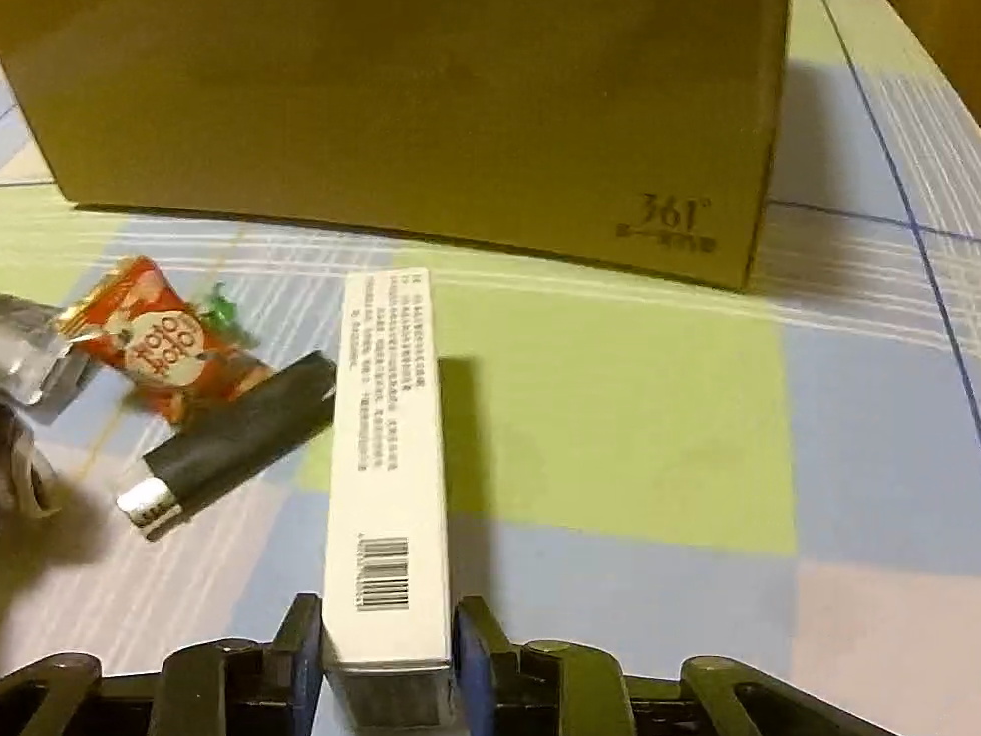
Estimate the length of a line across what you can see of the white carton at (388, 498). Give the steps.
Real size ≈ 2.3 cm
Edges: (329, 501), (446, 496)
Size in pixels = sqrt((446 - 329)^2 + (501 - 496)^2) = 117 px
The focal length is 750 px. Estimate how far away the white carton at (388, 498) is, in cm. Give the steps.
Depth = focal length * real size / size in pixels = 750 * 2.3 / 117 = 14.7 cm
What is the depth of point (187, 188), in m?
0.32
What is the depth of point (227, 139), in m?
0.29
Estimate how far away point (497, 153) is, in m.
0.25
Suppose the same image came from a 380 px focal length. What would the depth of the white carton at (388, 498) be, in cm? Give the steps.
Depth = focal length * real size / size in pixels = 380 * 2.3 / 117 = 7.5 cm
